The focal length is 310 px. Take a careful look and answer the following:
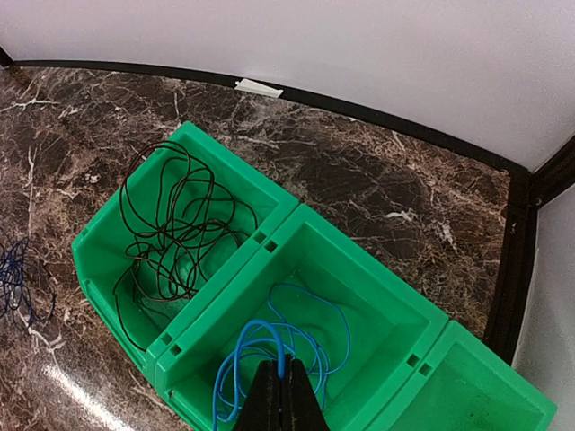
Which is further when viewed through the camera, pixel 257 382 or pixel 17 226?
pixel 17 226

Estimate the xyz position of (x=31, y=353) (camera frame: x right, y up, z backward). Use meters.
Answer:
(-0.289, -0.160, -0.255)

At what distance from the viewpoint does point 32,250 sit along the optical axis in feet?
0.996

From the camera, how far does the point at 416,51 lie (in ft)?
0.788

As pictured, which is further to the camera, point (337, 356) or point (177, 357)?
point (337, 356)

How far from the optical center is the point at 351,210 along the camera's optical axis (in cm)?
27.6

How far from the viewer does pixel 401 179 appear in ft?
0.925

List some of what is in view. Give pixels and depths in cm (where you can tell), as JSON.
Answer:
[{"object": "black cable", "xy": [171, 233]}, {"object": "green bin", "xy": [262, 235], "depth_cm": 19.7}, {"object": "pale-blue cable", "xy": [269, 346]}]

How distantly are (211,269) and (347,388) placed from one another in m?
0.153

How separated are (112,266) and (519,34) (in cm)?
40.8

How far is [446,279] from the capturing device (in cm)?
24.2

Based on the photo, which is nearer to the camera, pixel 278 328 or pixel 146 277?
pixel 278 328

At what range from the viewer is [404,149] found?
292 mm

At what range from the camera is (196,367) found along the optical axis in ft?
0.698

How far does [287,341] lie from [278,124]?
0.217 meters

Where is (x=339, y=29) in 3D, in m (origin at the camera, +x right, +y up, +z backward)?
(0.058, 0.180, -0.256)

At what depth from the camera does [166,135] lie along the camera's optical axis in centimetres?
33.5

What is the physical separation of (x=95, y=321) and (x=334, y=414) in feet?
0.792
